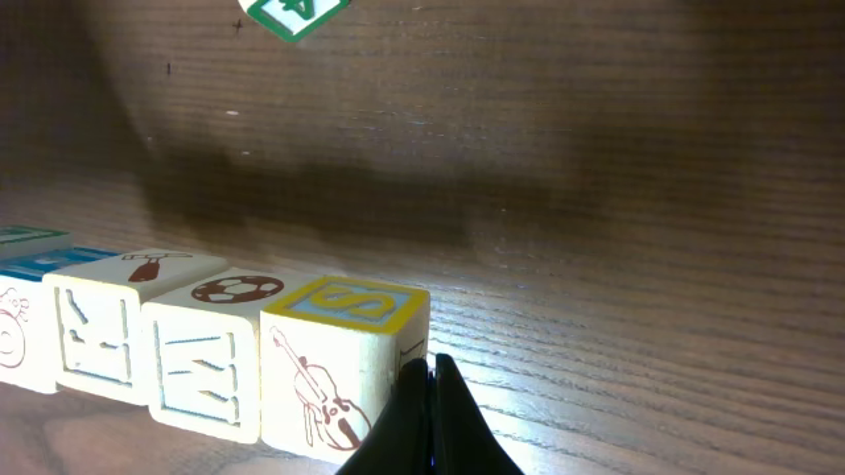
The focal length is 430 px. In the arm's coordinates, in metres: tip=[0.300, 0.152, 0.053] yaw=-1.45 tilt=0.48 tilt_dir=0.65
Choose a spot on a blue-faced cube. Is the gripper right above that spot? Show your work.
Blue-faced cube: pixel (31, 364)
Spot straight below the gripper: (464, 328)
Error right in the image ≈ -0.107 m
Error up in the image ≈ -0.001 m
Image right, in the arm's axes = (cos(yaw), sin(yaw)) = (cos(-1.45), sin(-1.45)) = (0.121, -0.993)
Image up, in the arm's axes = (-sin(yaw), cos(yaw)) = (0.993, 0.121)
Move = error right × image right + error up × image up = -0.107 × (0.121, -0.993) + (-0.001) × (0.993, 0.121) = (-0.014, 0.106) m
New position = tip + move = (0.300, 0.152) + (-0.014, 0.106) = (0.286, 0.258) m
Length of the move = √((-0.014)² + 0.106²) = 0.107 m
Lined up (within 0.02 m)? 0.107 ≥ 0.02, so no
